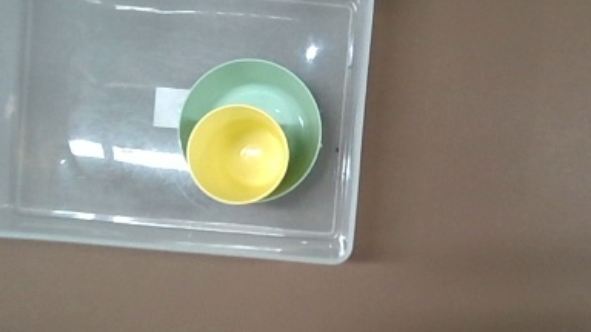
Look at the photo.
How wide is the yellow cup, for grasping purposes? To fit around the yellow cup, the fingers should spread 7.9 cm.
